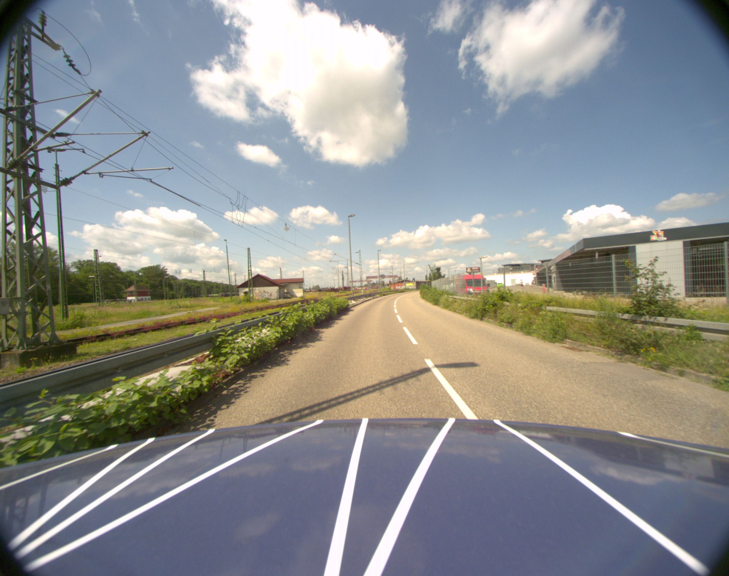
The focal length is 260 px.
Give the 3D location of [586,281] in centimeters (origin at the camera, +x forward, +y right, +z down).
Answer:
(1049, 904, -39)

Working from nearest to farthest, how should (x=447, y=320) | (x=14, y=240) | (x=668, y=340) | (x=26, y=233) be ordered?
(x=668, y=340) < (x=14, y=240) < (x=26, y=233) < (x=447, y=320)

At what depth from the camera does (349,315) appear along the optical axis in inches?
614

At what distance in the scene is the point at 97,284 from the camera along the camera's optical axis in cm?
5297

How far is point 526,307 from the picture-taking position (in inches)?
353

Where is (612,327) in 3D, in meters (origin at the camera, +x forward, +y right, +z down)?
(5.38, 5.19, 0.76)

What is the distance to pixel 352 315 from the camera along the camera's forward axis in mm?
15552

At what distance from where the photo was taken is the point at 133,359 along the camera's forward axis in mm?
8144

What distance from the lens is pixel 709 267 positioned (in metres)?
7.50

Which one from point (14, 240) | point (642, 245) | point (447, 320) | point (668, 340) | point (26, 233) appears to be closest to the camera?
point (668, 340)

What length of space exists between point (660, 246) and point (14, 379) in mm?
26439

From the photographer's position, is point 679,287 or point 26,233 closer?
point 26,233

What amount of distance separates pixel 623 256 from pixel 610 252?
0.75 m

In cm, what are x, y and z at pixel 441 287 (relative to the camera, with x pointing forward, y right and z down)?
(3014, 895, -44)

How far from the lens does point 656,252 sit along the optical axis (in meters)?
14.0

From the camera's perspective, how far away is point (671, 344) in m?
4.51

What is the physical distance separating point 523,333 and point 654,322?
346cm

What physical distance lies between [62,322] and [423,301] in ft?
95.9

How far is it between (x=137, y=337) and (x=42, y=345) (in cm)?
533

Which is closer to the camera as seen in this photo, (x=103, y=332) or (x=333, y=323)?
(x=333, y=323)

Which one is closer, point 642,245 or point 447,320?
point 447,320

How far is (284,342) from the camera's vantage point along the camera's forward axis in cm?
658

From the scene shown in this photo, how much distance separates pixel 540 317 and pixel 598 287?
4594mm
